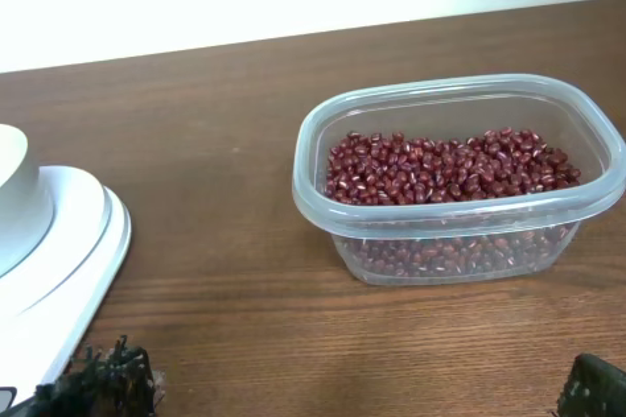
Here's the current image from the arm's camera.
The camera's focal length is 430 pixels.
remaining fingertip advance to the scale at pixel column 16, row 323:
10.8 cm
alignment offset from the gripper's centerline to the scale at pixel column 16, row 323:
18.5 cm to the left; 7.5 cm down
